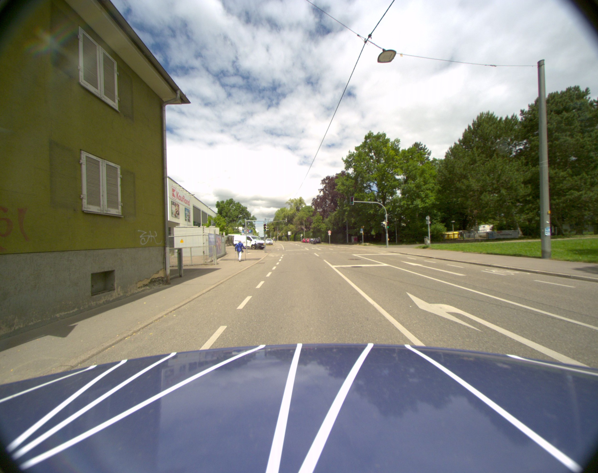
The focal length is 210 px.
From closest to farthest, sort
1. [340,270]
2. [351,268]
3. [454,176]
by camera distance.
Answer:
[340,270]
[351,268]
[454,176]

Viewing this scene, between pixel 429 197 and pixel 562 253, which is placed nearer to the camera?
pixel 562 253

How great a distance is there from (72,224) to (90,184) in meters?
0.99

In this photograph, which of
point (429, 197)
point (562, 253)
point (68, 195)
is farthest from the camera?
point (429, 197)

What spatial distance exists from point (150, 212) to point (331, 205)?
5252cm

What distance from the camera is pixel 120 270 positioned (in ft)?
18.0

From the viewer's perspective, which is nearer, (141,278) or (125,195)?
(125,195)

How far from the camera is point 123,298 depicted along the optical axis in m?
5.55

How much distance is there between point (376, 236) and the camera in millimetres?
43966

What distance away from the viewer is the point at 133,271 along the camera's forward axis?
5888 mm

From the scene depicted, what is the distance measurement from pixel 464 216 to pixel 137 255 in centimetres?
6642

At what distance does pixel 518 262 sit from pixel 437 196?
19.8 meters

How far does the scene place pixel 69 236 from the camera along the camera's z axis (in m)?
4.31

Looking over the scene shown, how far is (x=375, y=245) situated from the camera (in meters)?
32.3

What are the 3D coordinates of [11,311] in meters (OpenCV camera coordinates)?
(-4.72, 1.18, 3.43)

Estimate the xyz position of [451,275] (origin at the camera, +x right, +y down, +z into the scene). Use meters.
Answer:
(6.05, 1.47, 8.40)

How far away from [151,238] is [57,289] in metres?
2.79

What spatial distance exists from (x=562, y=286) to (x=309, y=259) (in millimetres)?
11719

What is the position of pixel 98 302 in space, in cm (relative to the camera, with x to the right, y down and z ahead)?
(-470, 147, 489)

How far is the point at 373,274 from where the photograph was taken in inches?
350

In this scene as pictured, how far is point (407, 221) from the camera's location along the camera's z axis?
37369 millimetres

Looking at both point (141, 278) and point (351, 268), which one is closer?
point (141, 278)

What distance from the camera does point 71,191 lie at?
4347mm
